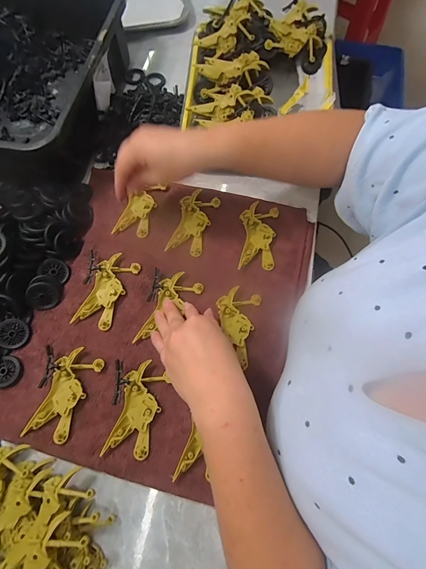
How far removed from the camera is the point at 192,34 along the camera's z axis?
1.840 ft

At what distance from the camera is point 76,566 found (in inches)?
10.89

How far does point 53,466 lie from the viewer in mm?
318

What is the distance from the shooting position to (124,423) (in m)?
0.326

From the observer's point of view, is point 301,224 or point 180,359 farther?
point 301,224

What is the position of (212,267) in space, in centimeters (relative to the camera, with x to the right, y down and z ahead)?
(-0.1, -2.4, 40.0)

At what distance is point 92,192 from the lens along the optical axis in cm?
44.2

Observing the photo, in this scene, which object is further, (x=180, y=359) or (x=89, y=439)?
(x=89, y=439)

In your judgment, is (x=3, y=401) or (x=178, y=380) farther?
(x=3, y=401)

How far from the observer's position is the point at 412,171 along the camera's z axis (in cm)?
27.3

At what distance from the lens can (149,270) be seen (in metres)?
0.398

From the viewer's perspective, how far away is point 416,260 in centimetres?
22.8

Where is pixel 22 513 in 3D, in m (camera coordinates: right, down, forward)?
(-0.189, 0.227, 0.286)

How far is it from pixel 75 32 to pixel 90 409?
27.11 inches

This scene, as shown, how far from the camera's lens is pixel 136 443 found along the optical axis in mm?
323

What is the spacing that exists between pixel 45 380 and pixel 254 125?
377mm

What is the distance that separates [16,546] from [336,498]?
0.304m

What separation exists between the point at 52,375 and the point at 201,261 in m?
0.232

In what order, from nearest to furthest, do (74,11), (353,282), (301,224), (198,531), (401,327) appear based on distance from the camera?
1. (401,327)
2. (353,282)
3. (198,531)
4. (301,224)
5. (74,11)

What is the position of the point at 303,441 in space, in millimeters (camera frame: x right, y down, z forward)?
(74, 129, 238)

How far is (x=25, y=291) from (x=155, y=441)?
24.5cm

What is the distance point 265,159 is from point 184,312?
207mm

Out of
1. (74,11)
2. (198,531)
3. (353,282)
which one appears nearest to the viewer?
(353,282)
